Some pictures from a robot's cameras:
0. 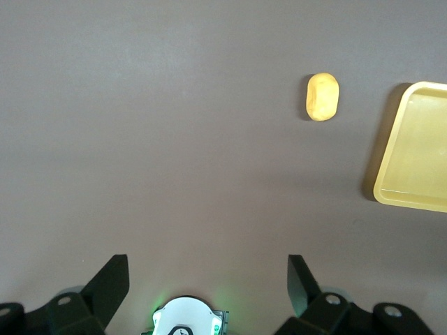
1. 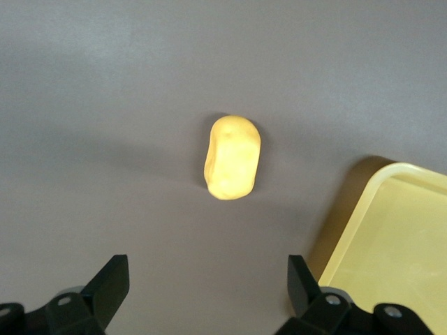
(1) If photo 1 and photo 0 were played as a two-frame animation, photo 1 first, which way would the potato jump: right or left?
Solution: Right
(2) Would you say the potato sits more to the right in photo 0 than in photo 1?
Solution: Yes
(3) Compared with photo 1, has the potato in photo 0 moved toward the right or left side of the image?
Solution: Right
